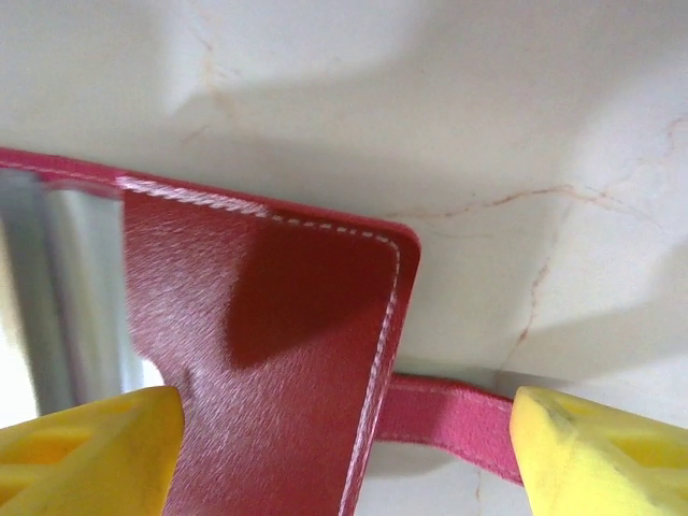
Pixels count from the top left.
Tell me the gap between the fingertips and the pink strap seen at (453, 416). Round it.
About 0.03 m.
